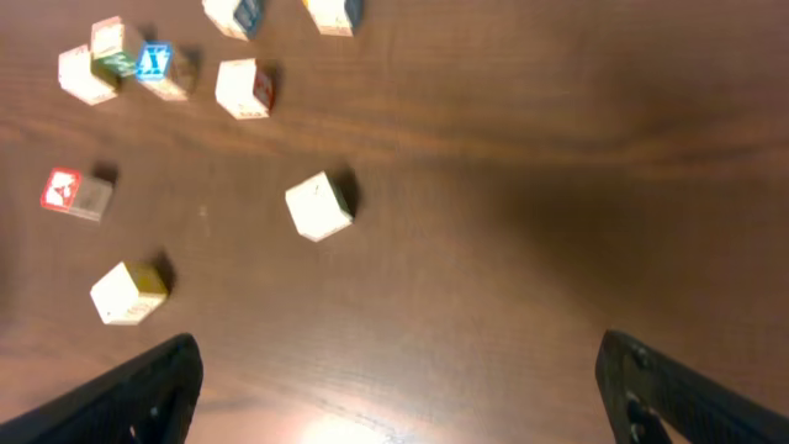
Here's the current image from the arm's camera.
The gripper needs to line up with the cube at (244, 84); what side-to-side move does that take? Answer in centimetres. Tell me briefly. Looks like 10.9 centimetres left.
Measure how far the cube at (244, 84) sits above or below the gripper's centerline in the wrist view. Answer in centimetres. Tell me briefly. 4.0 centimetres up in the tool frame.
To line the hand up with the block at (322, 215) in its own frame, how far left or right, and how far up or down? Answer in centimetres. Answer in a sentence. Shift 4.5 centimetres left and 3.3 centimetres down.
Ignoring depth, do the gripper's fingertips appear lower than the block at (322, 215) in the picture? Yes.
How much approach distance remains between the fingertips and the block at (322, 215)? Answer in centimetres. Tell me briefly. 16.4 centimetres or so.
